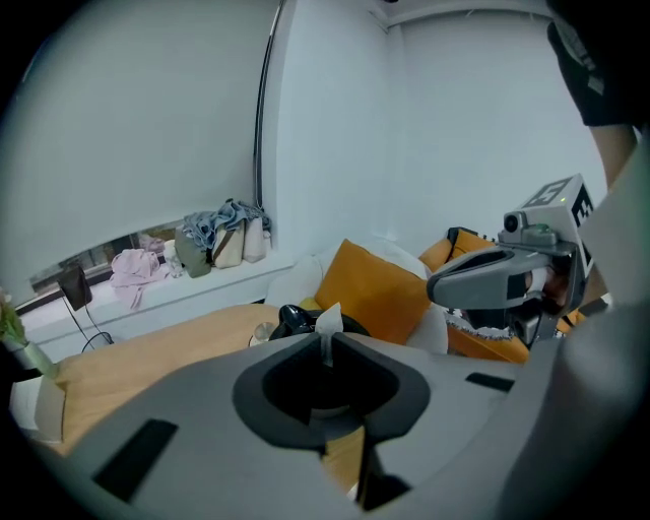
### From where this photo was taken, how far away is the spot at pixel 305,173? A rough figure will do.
79 centimeters

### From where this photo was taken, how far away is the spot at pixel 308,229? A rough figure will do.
95 centimeters

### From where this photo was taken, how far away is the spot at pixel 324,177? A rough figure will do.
88 centimeters

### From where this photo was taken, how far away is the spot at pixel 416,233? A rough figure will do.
121 centimeters

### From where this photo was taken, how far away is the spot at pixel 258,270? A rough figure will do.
83 centimeters

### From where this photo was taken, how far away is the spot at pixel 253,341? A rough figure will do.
27 centimeters

